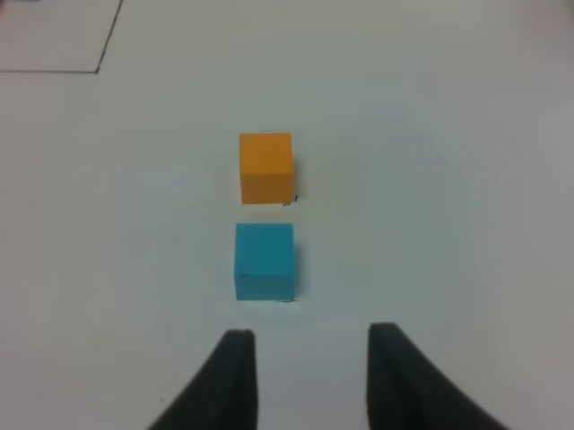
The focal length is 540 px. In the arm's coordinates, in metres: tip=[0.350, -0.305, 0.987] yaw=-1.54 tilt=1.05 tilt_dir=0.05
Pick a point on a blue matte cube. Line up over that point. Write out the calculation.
Blue matte cube: at (264, 245)
Spot straight below the gripper: below the image
Error right in the image: about -0.016 m
Error up in the image: about 0.162 m
Image right, in the arm's axes = (cos(yaw), sin(yaw)) = (cos(-1.54), sin(-1.54)) = (0.031, -1.000)
Image up, in the arm's axes = (-sin(yaw), cos(yaw)) = (1.000, 0.031)
Move = error right * image right + error up * image up = -0.016 * (0.031, -1.000) + 0.162 * (1.000, 0.031) = (0.162, 0.021) m
Goal = tip + move = (0.350, -0.305) + (0.162, 0.021) = (0.512, -0.284) m
Distance to move = sqrt(0.162^2 + 0.021^2) = 0.163 m
Lined up to begin with (within 0.02 m)? 0.163 >= 0.02, so no
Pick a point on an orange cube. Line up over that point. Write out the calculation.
Orange cube: at (265, 154)
Spot straight below the gripper: below the image
Error right in the image: about -0.016 m
Error up in the image: about 0.244 m
Image right, in the arm's axes = (cos(yaw), sin(yaw)) = (cos(-1.54), sin(-1.54)) = (0.031, -1.000)
Image up, in the arm's axes = (-sin(yaw), cos(yaw)) = (1.000, 0.031)
Move = error right * image right + error up * image up = -0.016 * (0.031, -1.000) + 0.244 * (1.000, 0.031) = (0.244, 0.024) m
Goal = tip + move = (0.350, -0.305) + (0.244, 0.024) = (0.594, -0.281) m
Distance to move = sqrt(0.244^2 + 0.024^2) = 0.245 m
Lined up to begin with (within 0.02 m)? 0.245 >= 0.02, so no
